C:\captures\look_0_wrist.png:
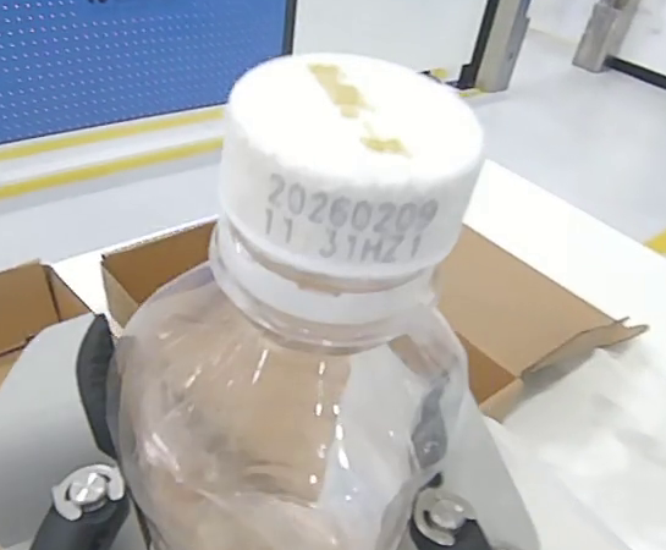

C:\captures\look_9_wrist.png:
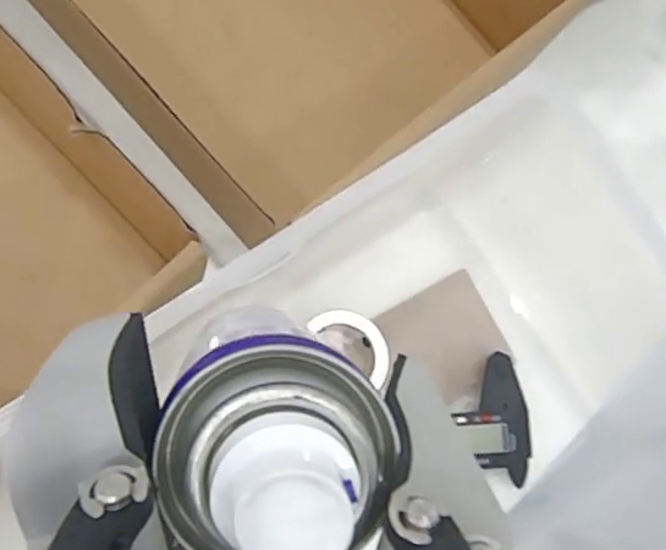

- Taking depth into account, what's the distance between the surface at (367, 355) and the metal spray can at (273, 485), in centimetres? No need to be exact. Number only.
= 22
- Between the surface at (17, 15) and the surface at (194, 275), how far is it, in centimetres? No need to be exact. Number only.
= 19
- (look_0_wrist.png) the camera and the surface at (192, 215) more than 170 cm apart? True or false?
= true
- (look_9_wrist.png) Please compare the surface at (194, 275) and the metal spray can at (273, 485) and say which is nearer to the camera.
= metal spray can at (273, 485)
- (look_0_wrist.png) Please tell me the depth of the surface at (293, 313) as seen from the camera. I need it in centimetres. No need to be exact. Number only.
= 8
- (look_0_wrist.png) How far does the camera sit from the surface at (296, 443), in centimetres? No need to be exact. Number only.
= 9
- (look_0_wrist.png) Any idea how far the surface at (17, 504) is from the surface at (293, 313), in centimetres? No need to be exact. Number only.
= 6
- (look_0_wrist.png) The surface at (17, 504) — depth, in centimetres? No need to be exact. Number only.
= 9
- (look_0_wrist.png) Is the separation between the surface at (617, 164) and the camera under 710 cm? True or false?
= true
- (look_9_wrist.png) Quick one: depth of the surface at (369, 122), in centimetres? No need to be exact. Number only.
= 35
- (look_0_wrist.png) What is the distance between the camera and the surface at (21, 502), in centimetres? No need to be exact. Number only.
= 9
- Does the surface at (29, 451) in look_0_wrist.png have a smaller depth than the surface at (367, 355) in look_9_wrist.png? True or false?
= true
